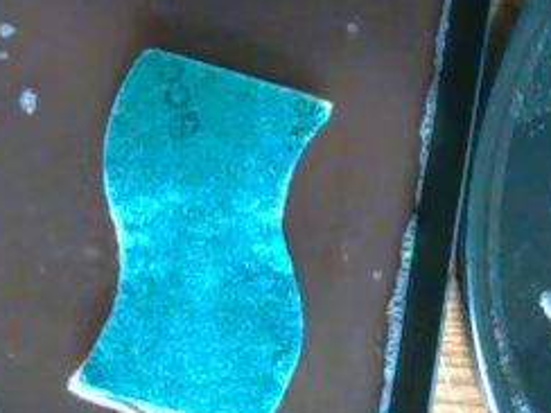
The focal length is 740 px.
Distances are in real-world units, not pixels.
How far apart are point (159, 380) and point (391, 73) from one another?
0.460ft

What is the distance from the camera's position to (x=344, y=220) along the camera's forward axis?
272 millimetres

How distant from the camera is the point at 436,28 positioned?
275mm

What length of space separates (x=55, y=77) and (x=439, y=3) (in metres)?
0.144

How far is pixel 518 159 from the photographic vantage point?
278 mm

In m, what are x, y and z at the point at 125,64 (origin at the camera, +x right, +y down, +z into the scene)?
(-0.053, -0.051, 0.262)

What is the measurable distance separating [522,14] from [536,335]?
12.2 centimetres

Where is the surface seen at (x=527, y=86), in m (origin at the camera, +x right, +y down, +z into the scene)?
(0.097, -0.046, 0.277)

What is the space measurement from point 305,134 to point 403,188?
4.2cm

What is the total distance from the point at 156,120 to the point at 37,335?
8.6cm

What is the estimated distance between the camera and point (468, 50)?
261 millimetres

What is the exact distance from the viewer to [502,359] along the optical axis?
0.907ft

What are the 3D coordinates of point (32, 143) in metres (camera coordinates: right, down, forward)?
(-0.085, -0.022, 0.258)

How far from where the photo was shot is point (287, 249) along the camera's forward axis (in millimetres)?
269

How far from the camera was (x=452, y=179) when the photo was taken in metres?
0.261

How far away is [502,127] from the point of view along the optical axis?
0.886 ft

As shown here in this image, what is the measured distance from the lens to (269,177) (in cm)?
26.8

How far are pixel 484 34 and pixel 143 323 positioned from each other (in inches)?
6.19
